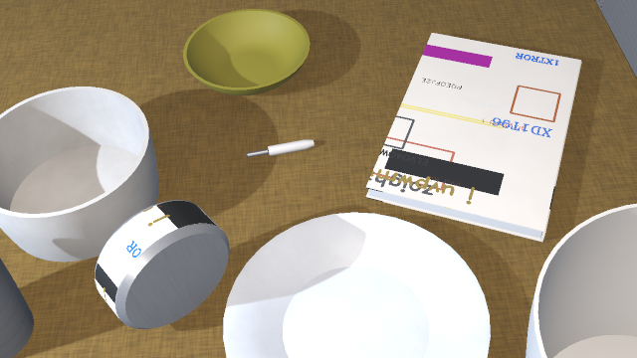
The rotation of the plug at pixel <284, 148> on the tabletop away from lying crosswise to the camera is 12 deg.
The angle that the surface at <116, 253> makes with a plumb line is 55 deg.
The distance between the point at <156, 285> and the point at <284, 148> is 0.178 m.
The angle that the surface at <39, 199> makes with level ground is 0 deg.
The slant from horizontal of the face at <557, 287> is 83 deg.
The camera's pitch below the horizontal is 49 deg.
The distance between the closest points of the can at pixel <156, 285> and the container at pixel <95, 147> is 0.045 m.
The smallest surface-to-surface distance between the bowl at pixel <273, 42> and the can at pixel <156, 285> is 0.146 m.
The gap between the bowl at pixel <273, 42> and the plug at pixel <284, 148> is 0.052 m.
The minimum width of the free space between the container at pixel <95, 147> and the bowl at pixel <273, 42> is 0.071 m.
